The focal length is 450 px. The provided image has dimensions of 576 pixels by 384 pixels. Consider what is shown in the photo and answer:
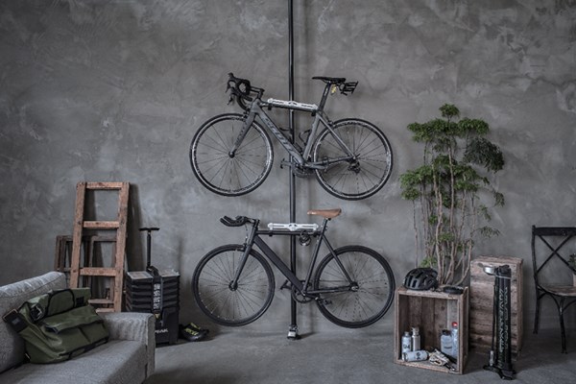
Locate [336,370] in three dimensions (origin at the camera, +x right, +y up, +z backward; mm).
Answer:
(357, -1310, -3314)

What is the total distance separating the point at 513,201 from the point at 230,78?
2.92m

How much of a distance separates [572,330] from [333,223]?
8.03ft

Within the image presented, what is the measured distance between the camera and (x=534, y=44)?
439cm

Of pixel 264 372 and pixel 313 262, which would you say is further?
pixel 313 262

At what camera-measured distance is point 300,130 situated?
4.31m

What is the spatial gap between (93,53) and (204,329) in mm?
2807

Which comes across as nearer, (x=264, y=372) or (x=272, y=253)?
(x=264, y=372)

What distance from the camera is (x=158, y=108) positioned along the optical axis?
4.32m

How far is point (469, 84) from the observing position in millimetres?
4375

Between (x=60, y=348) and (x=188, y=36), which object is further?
(x=188, y=36)

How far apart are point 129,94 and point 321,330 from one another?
2891 millimetres

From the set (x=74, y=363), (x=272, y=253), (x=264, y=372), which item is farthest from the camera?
(x=272, y=253)

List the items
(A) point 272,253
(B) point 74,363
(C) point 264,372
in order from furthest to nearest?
1. (A) point 272,253
2. (C) point 264,372
3. (B) point 74,363

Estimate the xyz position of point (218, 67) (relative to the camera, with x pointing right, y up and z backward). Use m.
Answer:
(-0.67, 1.19, -4.32)

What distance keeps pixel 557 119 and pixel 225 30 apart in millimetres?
3327

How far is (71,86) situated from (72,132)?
1.44ft

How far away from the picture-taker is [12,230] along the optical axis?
14.0 feet

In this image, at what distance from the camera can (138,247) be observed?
4.31m

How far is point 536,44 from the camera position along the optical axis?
173 inches

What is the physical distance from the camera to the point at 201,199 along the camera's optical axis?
4.31 meters

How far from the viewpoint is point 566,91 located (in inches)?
172

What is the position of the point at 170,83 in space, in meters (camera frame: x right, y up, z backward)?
(-1.13, 1.04, -4.32)
